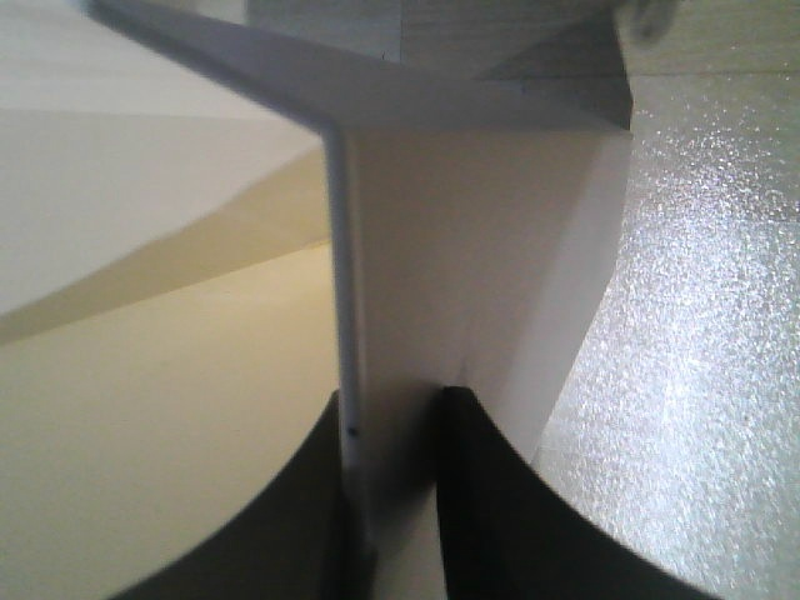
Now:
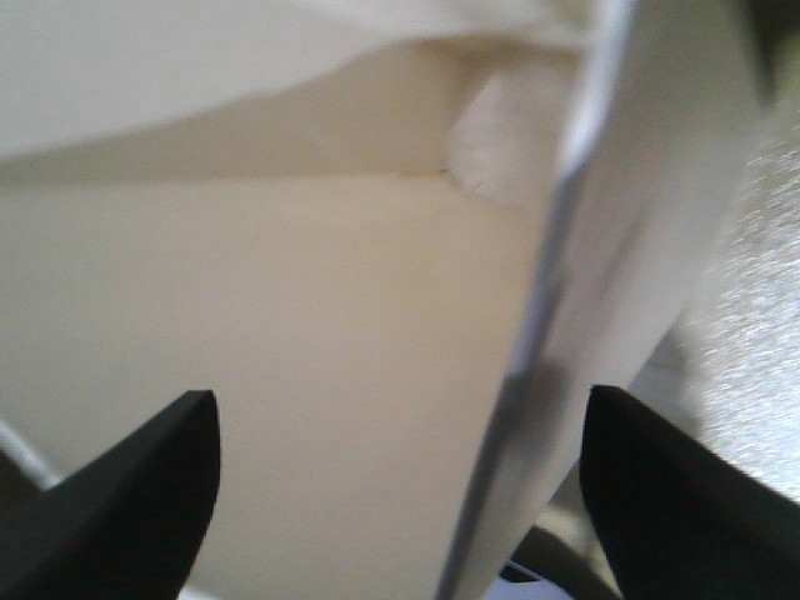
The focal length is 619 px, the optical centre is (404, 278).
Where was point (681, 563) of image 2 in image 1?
on the gripper
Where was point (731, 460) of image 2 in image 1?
[573, 401]
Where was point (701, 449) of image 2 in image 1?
on the gripper
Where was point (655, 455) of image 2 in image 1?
on the gripper
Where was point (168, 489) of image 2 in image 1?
on the gripper
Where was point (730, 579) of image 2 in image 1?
on the gripper
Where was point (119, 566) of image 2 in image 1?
on the gripper
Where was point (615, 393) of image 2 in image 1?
on the gripper
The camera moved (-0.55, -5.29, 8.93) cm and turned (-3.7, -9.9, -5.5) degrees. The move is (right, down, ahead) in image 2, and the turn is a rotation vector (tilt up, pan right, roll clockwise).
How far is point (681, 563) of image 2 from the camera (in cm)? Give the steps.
Match in image 1: it moves with the camera, so can't triangulate
Estimated depth ≈ 8.4 cm
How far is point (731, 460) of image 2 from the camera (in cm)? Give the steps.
Match in image 1: (573, 401)
Lens distortion: small
Corrected for the turn = (573, 401) rotated by (3.7, 9.9, 5.5) degrees = (680, 388)
Shift in y = 388 - 460 = -72 px
Pixels from centre = 388 - 278 = 110 px
Depth = (focal length × move down - pixels from centre × move ahead) / shift = (619 × (-5.29) - 110 × 8.93) / (-72) = (-3274.51 - 982.3) / (-72) = -4256.81 / (-72) = 59.1 cm
